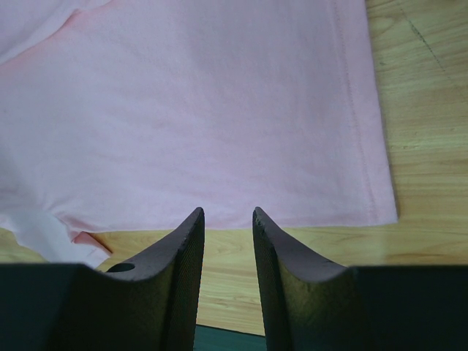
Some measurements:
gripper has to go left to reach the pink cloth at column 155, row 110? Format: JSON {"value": true}
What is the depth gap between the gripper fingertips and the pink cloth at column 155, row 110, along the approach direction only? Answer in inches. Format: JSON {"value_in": 5.4}
